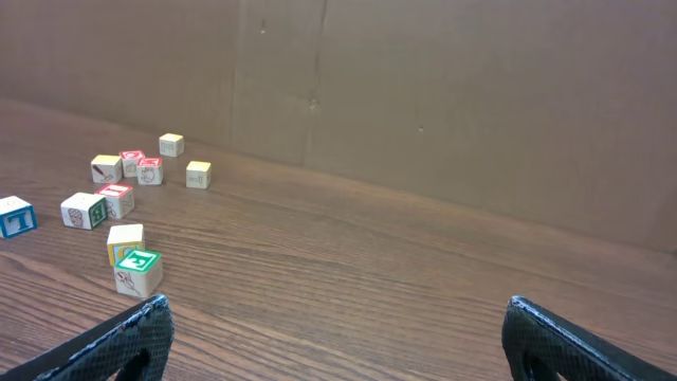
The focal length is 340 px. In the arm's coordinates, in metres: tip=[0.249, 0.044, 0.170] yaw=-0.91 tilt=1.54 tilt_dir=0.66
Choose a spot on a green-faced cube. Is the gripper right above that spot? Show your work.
Green-faced cube: pixel (138, 270)
Going straight down, the gripper lands: below the picture
Offset right in the picture ≈ -0.154 m
Offset up in the picture ≈ 0.169 m
Picture right, in the arm's axes = (cos(yaw), sin(yaw)) = (cos(-0.91), sin(-0.91)) = (0.614, -0.790)
Picture up, in the arm's axes = (-sin(yaw), cos(yaw)) = (0.790, 0.614)
Move = offset right × picture right + offset up × picture up = -0.154 × (0.614, -0.790) + 0.169 × (0.790, 0.614) = (0.039, 0.225) m
Goal = tip + move = (0.249, 0.044) + (0.039, 0.225) = (0.288, 0.269) m
Distance to move = √(0.039² + 0.225²) = 0.228 m
Lined up (within 0.02 m)? 0.228 ≥ 0.02, so no
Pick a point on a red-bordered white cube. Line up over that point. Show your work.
Red-bordered white cube: pixel (119, 194)
Going straight down, the gripper lands: below the picture
Offset right in the picture ≈ -0.239 m
Offset up in the picture ≈ 0.289 m
Picture right, in the arm's axes = (cos(yaw), sin(yaw)) = (cos(-0.91), sin(-0.91)) = (0.614, -0.790)
Picture up, in the arm's axes = (-sin(yaw), cos(yaw)) = (0.790, 0.614)
Move = offset right × picture right + offset up × picture up = -0.239 × (0.614, -0.790) + 0.289 × (0.790, 0.614) = (0.082, 0.366) m
Goal = tip + move = (0.249, 0.044) + (0.082, 0.366) = (0.331, 0.410) m
Distance to move = √(0.082² + 0.366²) = 0.375 m
Lined up before the move (within 0.02 m)? 0.375 ≥ 0.02, so no
